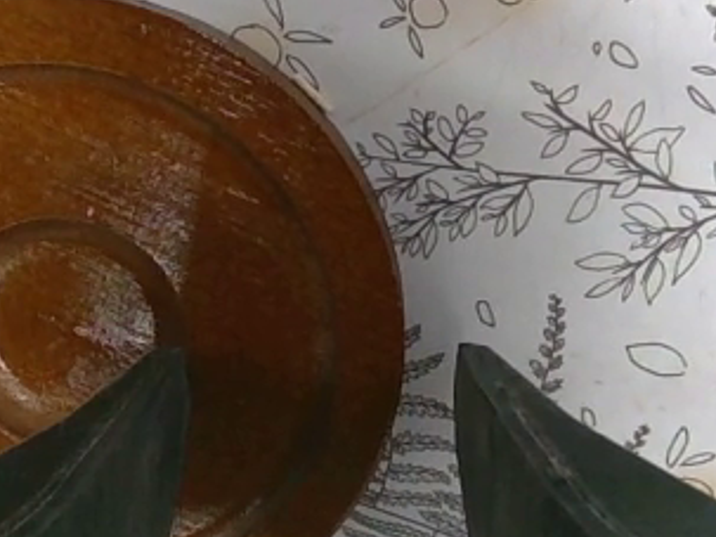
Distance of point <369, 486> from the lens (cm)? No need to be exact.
Approximately 17 centimeters
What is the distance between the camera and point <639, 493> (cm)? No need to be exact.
Approximately 9 centimeters
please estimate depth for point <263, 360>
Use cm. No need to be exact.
Approximately 15 centimeters
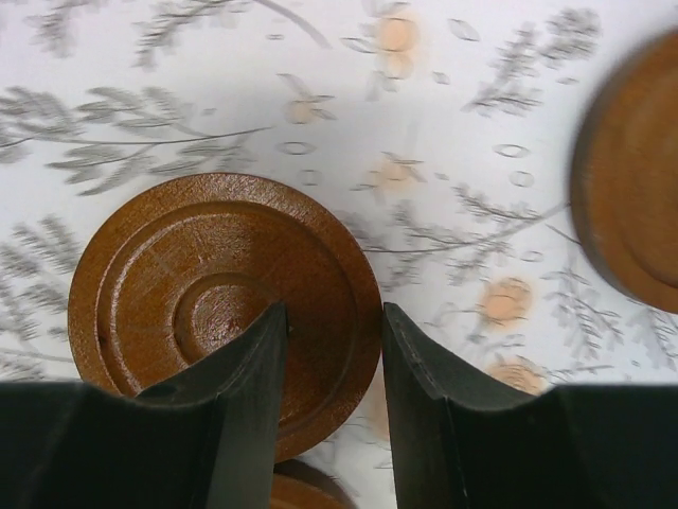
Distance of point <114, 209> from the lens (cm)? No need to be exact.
Approximately 15 centimeters
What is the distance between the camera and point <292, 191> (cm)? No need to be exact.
Approximately 14 centimeters
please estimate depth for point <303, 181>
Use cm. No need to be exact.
Approximately 15 centimeters
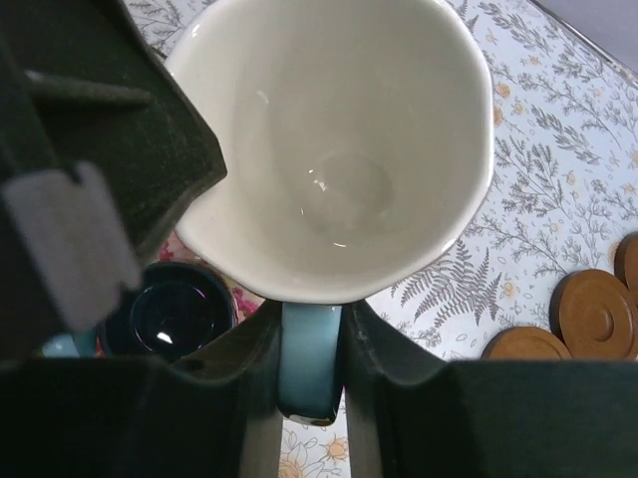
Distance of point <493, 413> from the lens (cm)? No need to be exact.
Approximately 3 centimeters
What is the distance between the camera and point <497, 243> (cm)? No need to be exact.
Approximately 39 centimeters
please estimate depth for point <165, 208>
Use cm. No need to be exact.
Approximately 7 centimeters
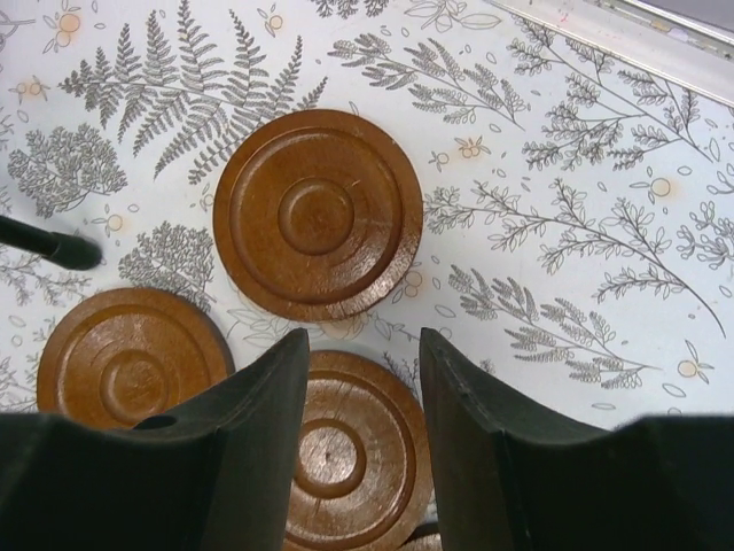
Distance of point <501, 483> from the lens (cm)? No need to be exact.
Approximately 6 centimeters
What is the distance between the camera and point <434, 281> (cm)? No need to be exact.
Approximately 23 centimeters
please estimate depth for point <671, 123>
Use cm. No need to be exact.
Approximately 22 centimeters
